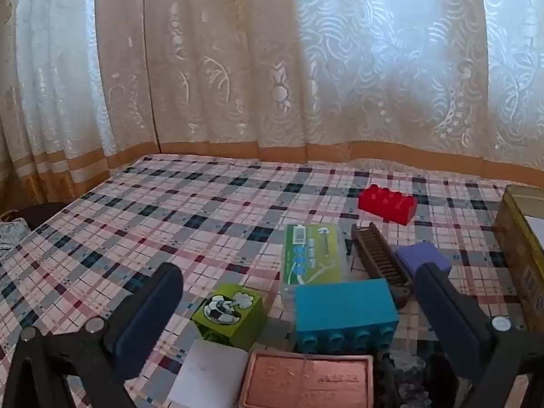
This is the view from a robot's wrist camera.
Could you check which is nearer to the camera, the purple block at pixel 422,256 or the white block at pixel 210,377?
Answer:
The white block
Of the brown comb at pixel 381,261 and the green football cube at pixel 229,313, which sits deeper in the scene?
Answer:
The brown comb
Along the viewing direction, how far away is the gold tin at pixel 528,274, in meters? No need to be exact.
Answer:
Approx. 0.16m
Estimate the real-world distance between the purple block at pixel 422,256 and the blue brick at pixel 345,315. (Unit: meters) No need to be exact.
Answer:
Approx. 0.10m
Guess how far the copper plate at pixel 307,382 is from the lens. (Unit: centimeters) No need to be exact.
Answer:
Approx. 13cm
